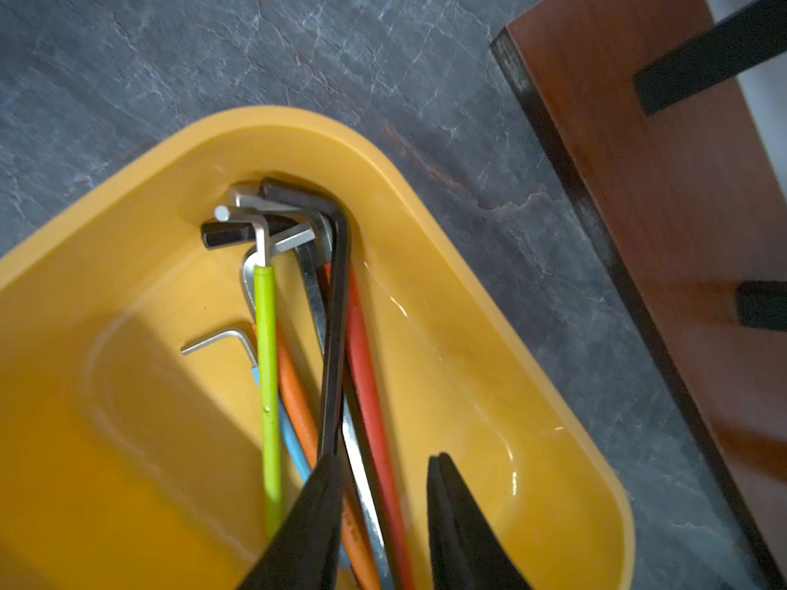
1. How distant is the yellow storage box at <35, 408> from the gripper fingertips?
12.1 cm
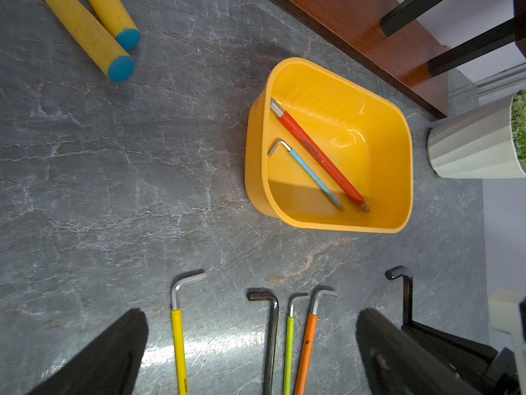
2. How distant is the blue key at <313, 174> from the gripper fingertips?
23.7 cm
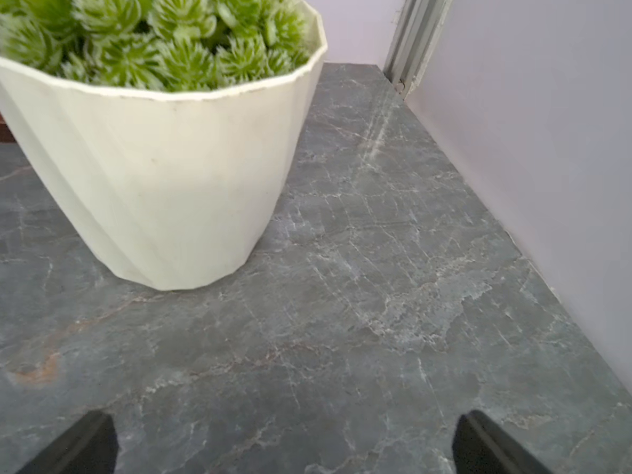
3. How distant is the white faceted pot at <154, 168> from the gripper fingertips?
8.6 cm
